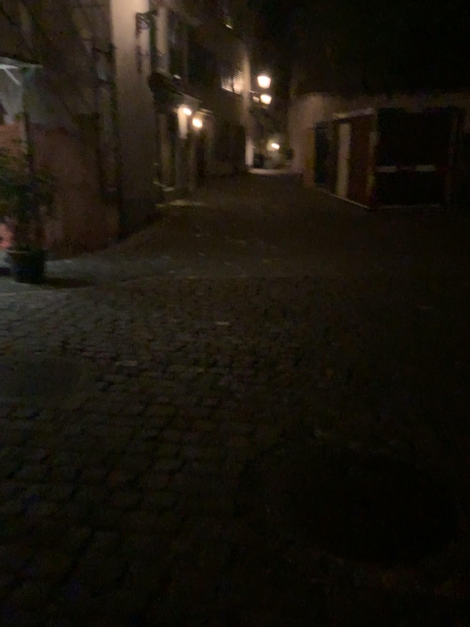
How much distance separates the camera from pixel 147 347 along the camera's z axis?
4172 millimetres

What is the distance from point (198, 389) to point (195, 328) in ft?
4.70

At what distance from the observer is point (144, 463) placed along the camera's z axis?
8.26 ft

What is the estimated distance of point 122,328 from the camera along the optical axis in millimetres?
4727

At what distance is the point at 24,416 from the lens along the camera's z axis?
2.99 m

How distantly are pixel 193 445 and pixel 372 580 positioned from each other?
1128 millimetres

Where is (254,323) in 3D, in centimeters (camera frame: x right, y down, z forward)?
(19, 16, 493)

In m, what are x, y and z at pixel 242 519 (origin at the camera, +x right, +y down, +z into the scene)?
(0.03, 0.86, 2.12)

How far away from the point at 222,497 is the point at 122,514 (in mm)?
425

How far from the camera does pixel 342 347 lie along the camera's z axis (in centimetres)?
422

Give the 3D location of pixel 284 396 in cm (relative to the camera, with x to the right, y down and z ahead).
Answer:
(31, 56, 326)

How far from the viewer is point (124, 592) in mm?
1756

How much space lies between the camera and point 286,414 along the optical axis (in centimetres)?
303

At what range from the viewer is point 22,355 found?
156 inches

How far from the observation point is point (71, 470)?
246cm
